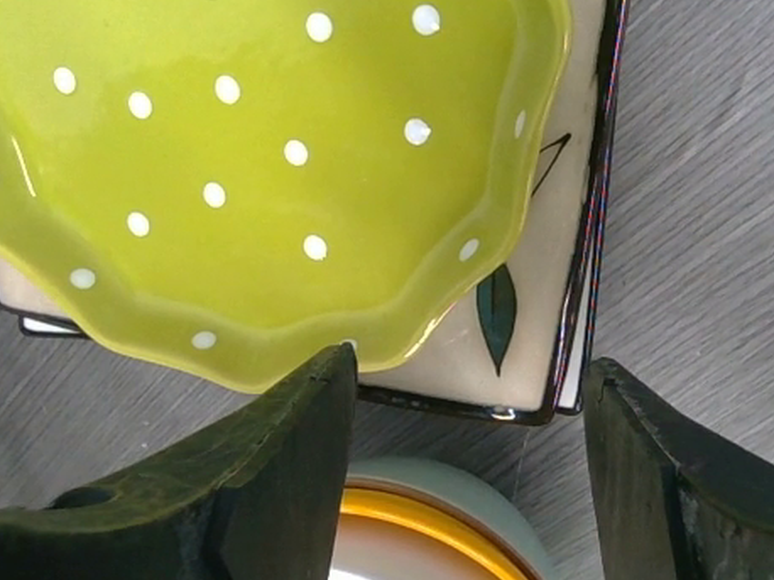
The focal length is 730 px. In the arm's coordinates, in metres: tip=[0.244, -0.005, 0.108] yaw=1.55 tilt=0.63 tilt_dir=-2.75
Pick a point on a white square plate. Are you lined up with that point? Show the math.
White square plate: at (541, 323)
Where the gripper would land, going straight down: (535, 277)
Offset right in the picture ≈ 0.002 m
Offset up in the picture ≈ -0.014 m
Picture right, in the arm's axes = (cos(yaw), sin(yaw)) = (cos(1.55), sin(1.55)) = (0.021, 1.000)
Picture up, in the arm's axes = (-sin(yaw), cos(yaw)) = (-1.000, 0.021)
Move = offset right * picture right + offset up * picture up = 0.002 * (0.021, 1.000) + (-0.014) * (-1.000, 0.021) = (0.014, 0.002) m
Goal = tip + move = (0.244, -0.005) + (0.014, 0.002) = (0.258, -0.003) m
Length of the move = sqrt(0.014^2 + 0.002^2) = 0.014 m
Lined up (within 0.02 m)? 0.014 < 0.02, so yes
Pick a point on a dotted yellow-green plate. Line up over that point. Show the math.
Dotted yellow-green plate: at (234, 117)
Where the gripper would land, going straight down: (535, 277)
Offset right in the picture ≈ -0.088 m
Offset up in the picture ≈ 0.044 m
Picture right, in the arm's axes = (cos(yaw), sin(yaw)) = (cos(1.55), sin(1.55)) = (0.021, 1.000)
Picture up, in the arm's axes = (-sin(yaw), cos(yaw)) = (-1.000, 0.021)
Move = offset right * picture right + offset up * picture up = -0.088 * (0.021, 1.000) + 0.044 * (-1.000, 0.021) = (-0.046, -0.087) m
Goal = tip + move = (0.244, -0.005) + (-0.046, -0.087) = (0.198, -0.092) m
Length of the move = sqrt((-0.046)^2 + (-0.087)^2) = 0.098 m
Lined up to begin with (within 0.02 m)? 0.098 >= 0.02, so no
